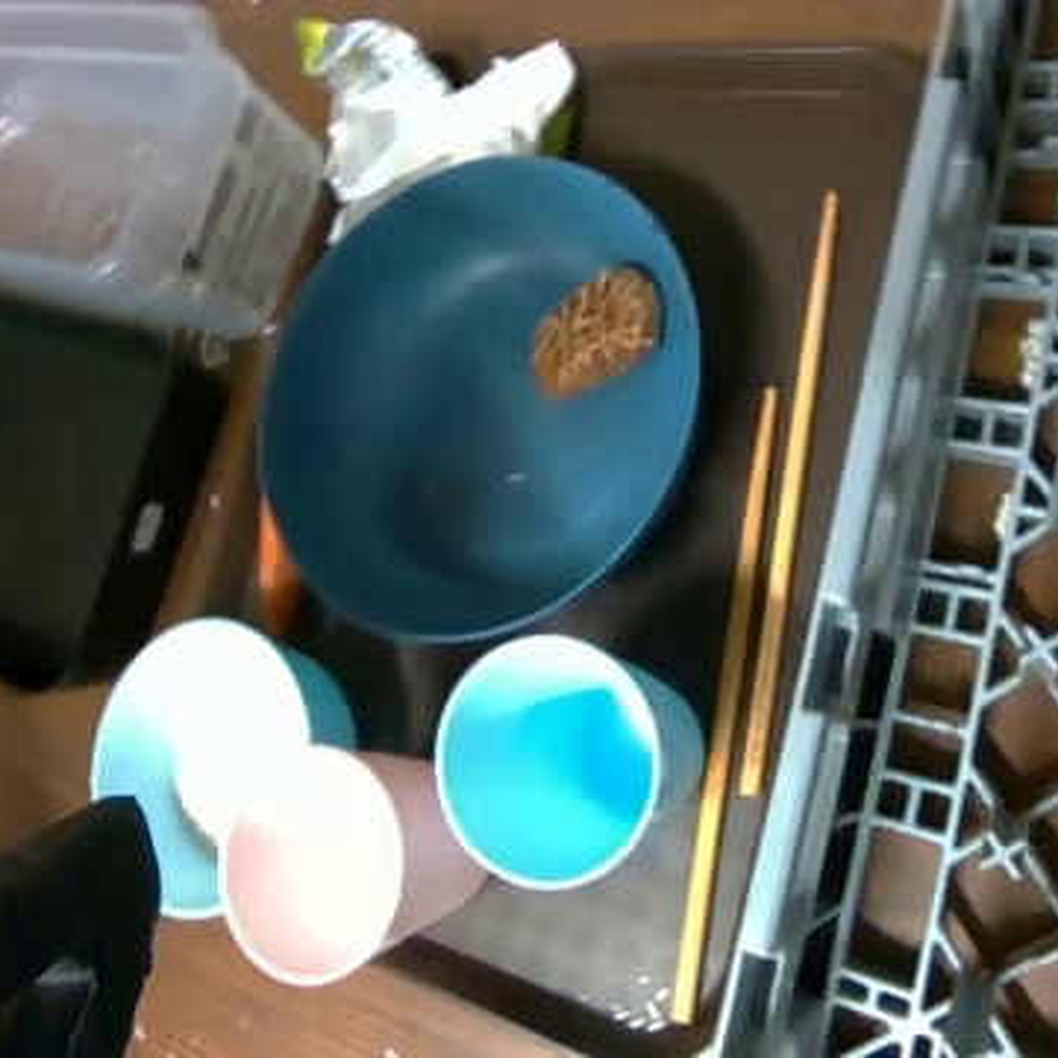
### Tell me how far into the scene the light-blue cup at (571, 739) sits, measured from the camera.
about 35.1 cm

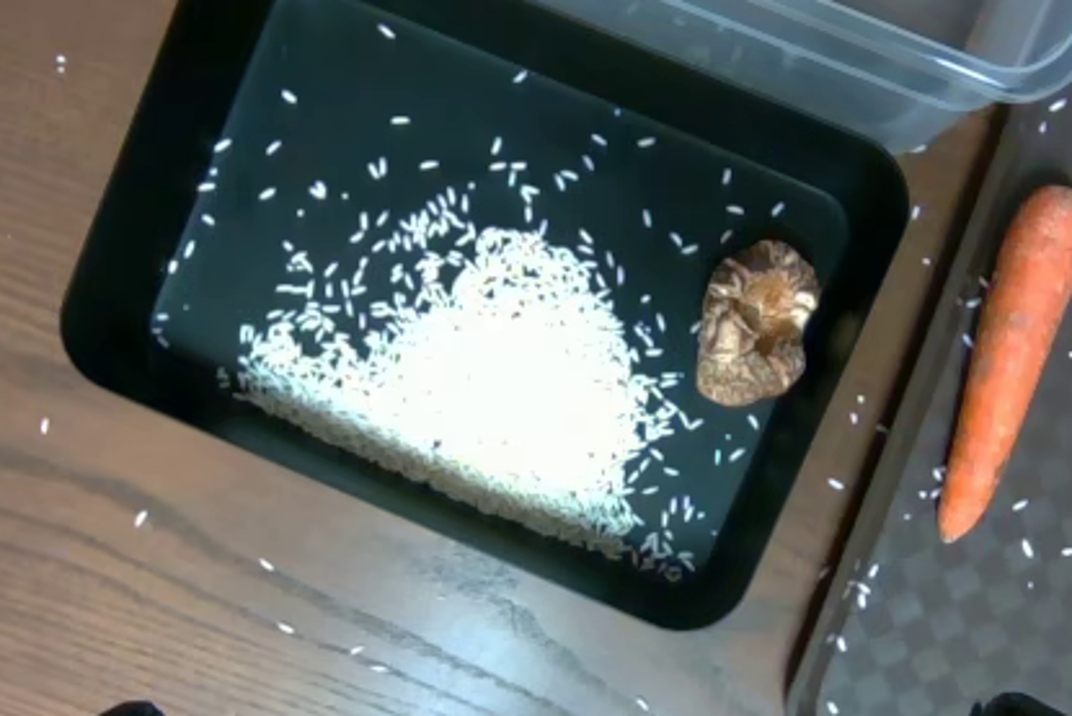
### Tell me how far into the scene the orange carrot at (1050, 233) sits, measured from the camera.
about 30.0 cm

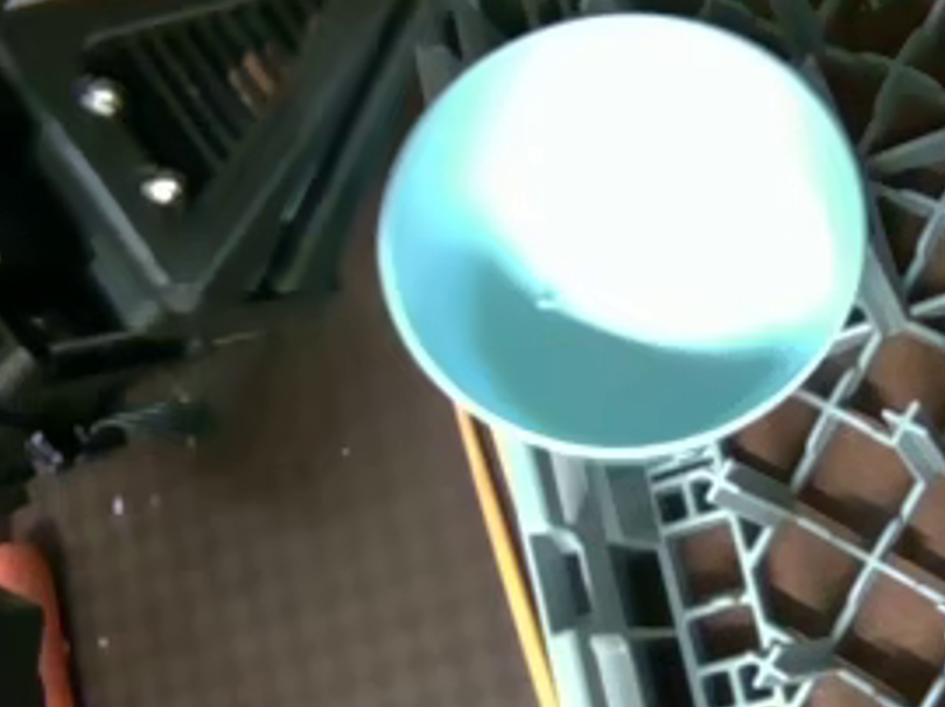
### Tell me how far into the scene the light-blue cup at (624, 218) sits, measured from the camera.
about 31.4 cm

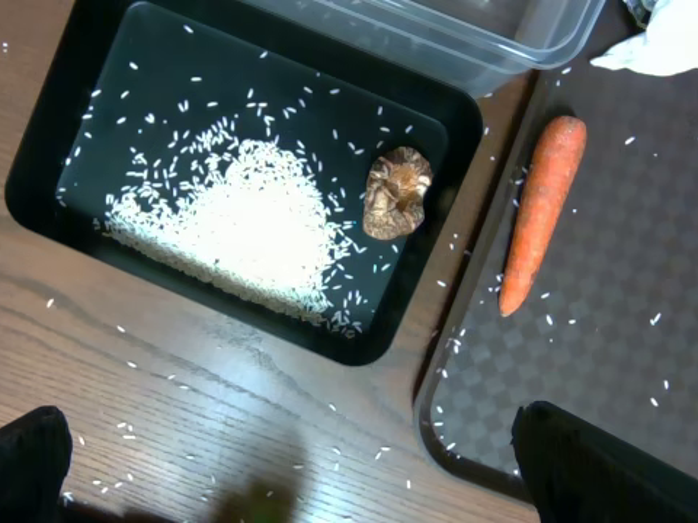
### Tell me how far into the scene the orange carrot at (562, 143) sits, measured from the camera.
about 30.0 cm

